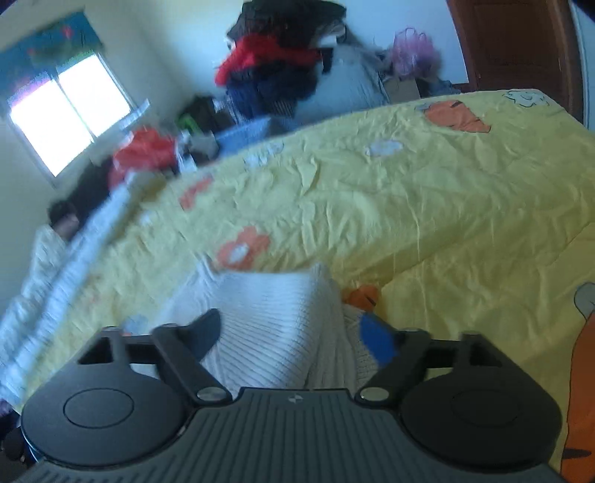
What's the camera depth reading for pixel (x=355, y=194) (inches)? No need to be exact. Leave out the unit.

14

Which of pixel (x=134, y=136) and pixel (x=473, y=171) is at the front, depth-wise?

pixel (x=473, y=171)

What depth would a depth sensor at the camera report for pixel (x=97, y=300) (inches)? No need to be exact. Leave out the unit.

20

What's the camera's distance to pixel (x=291, y=167) (inches)? No need to be exact. Leave out the unit.

19

